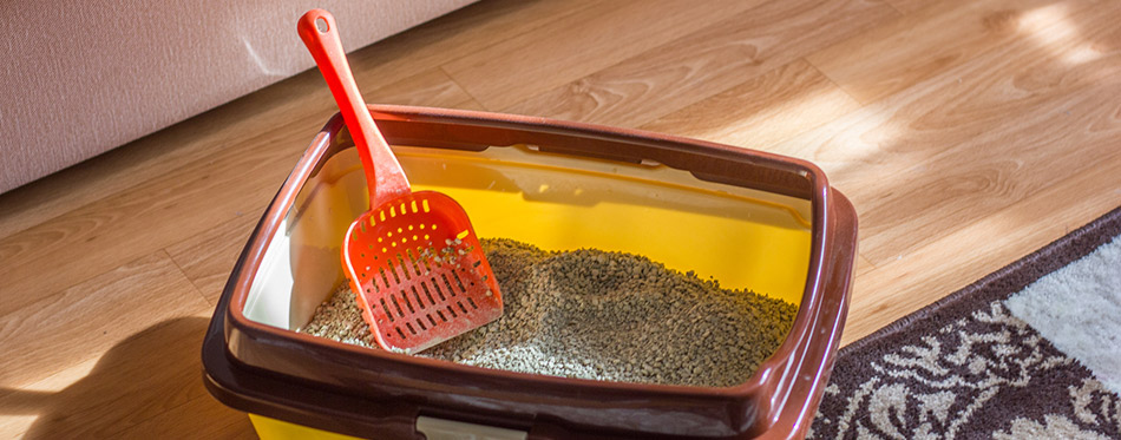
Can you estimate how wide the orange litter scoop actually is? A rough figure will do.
0.1 meters.
